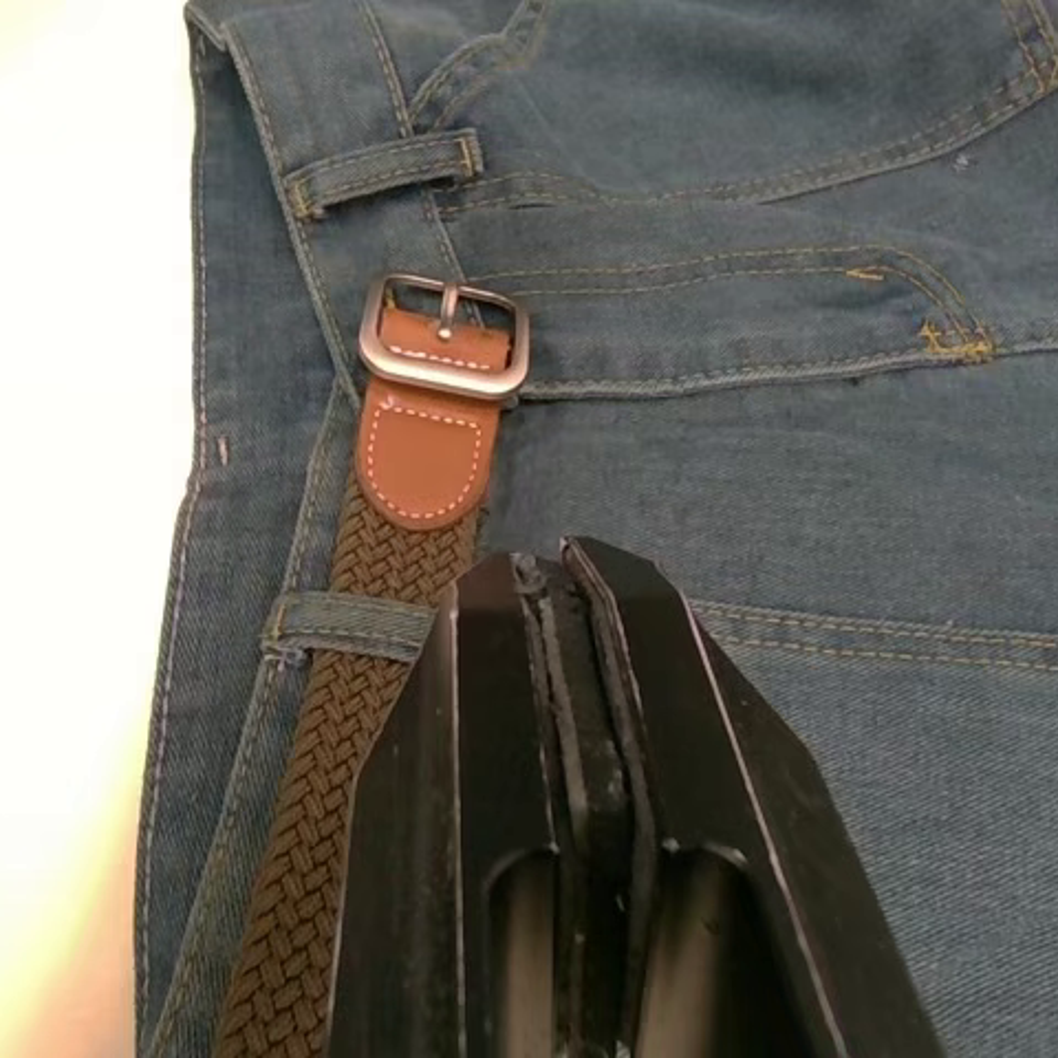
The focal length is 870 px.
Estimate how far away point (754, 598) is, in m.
0.154
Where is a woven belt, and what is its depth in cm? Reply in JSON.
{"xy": [448, 373], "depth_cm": 14.8}
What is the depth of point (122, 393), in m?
0.163
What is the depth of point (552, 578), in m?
0.082
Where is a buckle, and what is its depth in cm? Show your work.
Pixel: (497, 386)
Edge pixels: (362, 318), (528, 355)
Apparent span = √((528 − 362)² + (355 − 318)²) = 170 px
Physical span ≈ 3.0 cm
Depth = focal length × physical span / apparent span = 870 × 3.0 / 170 = 15.4 cm
